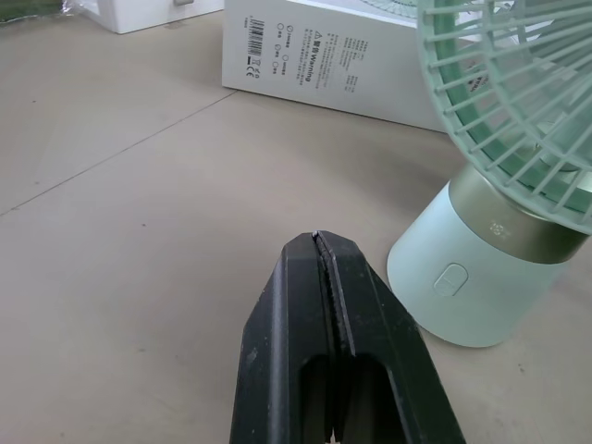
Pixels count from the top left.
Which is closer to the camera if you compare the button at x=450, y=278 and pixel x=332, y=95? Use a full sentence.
Checking the button at x=450, y=278 against pixel x=332, y=95, the one with less depth is the button at x=450, y=278.
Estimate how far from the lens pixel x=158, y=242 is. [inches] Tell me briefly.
From the lens, pixel x=158, y=242 is about 8.1 inches away.
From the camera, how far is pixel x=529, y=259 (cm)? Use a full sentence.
From the viewpoint of this photo, pixel x=529, y=259 is 15.8 centimetres away.
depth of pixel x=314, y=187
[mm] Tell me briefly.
Measured from the camera, pixel x=314, y=187 is 262 millimetres away.
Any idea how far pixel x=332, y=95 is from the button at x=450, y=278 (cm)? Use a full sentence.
The distance of pixel x=332, y=95 from the button at x=450, y=278 is about 20.9 centimetres.
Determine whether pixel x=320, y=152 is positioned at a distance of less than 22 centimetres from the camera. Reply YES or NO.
NO
